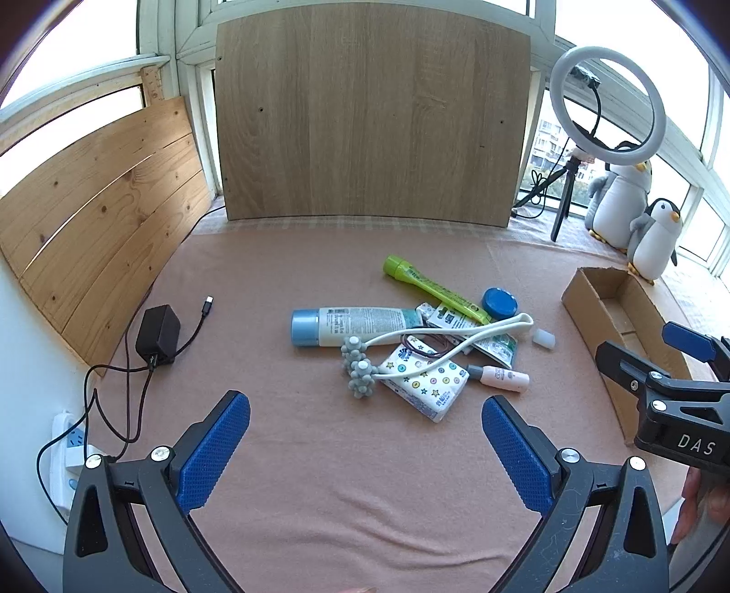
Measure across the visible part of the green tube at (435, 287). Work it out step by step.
Physical size ≈ 15.5 cm
Opposite edges: (385, 261), (492, 318)
Size in pixels = √((492 - 385)² + (318 - 261)²) = 121 px
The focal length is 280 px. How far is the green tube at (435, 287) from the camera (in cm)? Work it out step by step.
Depth = focal length · physical size / size in pixels = 280 · 15.5 / 121 = 35.9 cm
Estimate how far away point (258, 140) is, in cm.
39.1
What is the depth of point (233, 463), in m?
0.209
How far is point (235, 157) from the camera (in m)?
0.406
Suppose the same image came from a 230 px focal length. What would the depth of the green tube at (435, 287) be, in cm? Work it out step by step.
Depth = focal length · physical size / size in pixels = 230 · 15.5 / 121 = 29.5 cm
